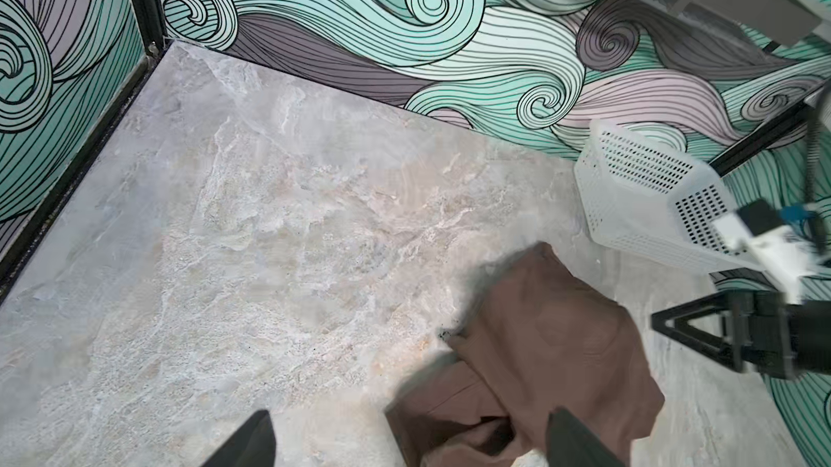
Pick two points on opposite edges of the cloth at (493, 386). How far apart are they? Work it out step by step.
Real size ≈ 33.2 cm
Edges: (389, 424), (638, 334)
Apparent size = √((638 − 389)² + (424 − 334)²) = 265 px
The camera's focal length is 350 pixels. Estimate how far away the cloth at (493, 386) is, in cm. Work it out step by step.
Distance from the camera = focal length × real size / apparent size = 350 × 33.2 / 265 = 43.8 cm
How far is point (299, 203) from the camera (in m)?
0.50
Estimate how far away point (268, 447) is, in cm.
8.8
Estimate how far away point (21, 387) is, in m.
0.31
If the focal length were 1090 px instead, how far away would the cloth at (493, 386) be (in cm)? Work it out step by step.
Distance from the camera = focal length × real size / apparent size = 1090 × 33.2 / 265 = 136.6 cm
